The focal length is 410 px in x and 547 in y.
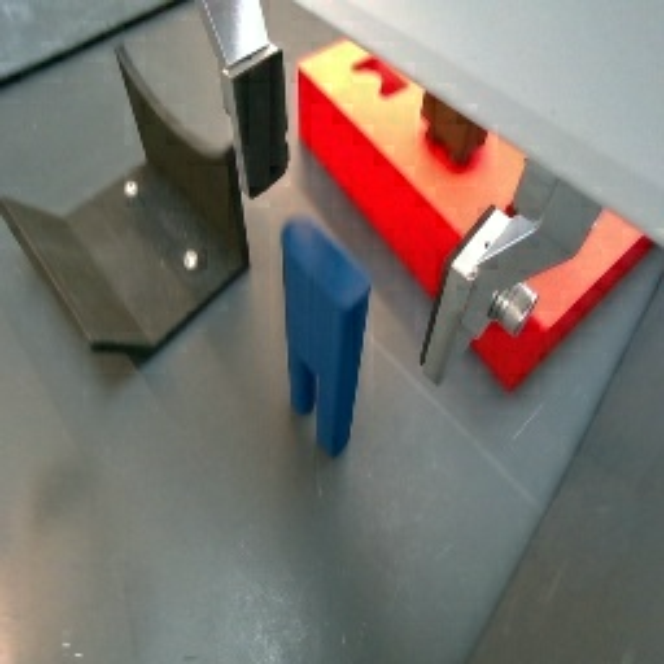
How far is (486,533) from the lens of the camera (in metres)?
0.206

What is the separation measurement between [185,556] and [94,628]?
44 mm

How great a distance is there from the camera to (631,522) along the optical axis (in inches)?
6.89

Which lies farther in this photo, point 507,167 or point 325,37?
point 325,37

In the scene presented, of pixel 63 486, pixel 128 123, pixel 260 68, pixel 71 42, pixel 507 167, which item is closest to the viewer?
pixel 260 68

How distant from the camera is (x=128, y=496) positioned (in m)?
0.210

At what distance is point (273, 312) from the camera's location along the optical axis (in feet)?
0.868

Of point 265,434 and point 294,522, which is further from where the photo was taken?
point 265,434

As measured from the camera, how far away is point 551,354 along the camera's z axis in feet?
0.836

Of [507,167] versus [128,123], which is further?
[128,123]

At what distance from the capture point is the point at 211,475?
21.7cm

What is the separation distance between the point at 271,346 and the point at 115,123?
0.229 m

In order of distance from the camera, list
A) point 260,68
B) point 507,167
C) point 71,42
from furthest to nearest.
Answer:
1. point 71,42
2. point 507,167
3. point 260,68

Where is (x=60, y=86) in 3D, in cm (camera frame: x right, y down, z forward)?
(-24.5, -17.2, 37.3)

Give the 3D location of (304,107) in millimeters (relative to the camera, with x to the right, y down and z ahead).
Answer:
(-15, -134, 320)

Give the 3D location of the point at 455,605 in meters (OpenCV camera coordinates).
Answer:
(0.062, 0.098, 0.191)

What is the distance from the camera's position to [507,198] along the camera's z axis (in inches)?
9.56

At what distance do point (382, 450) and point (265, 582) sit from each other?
8.0cm

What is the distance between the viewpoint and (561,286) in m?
0.214

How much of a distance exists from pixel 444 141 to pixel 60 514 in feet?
0.902

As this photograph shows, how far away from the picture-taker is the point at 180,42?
0.413 metres

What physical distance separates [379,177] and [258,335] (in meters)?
0.114

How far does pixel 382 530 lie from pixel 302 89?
0.815 ft
